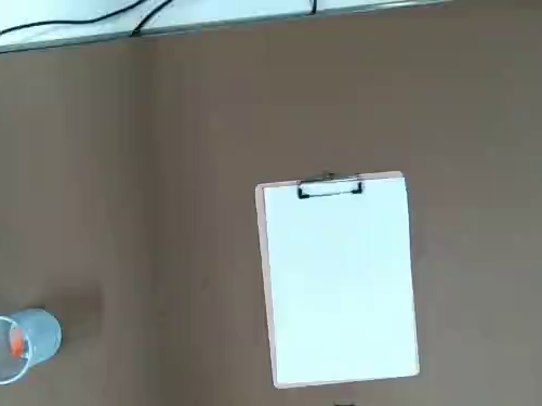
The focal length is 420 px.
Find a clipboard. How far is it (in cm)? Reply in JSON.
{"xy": [339, 279], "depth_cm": 63.0}
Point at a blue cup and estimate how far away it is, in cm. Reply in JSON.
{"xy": [12, 346], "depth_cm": 59.4}
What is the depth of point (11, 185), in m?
0.633
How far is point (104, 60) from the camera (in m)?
0.627
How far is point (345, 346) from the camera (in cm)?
63.3
